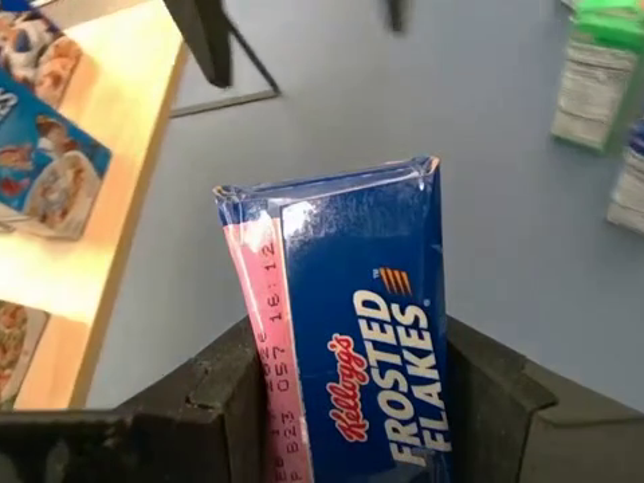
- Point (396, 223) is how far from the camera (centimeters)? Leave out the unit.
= 7.5
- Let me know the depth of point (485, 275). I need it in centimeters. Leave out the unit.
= 32.7
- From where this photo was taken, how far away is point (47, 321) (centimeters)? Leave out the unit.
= 27.9
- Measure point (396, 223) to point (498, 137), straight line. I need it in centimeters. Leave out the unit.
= 32.9
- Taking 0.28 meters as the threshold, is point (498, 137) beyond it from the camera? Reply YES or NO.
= YES.
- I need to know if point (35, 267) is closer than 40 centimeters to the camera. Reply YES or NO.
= YES.
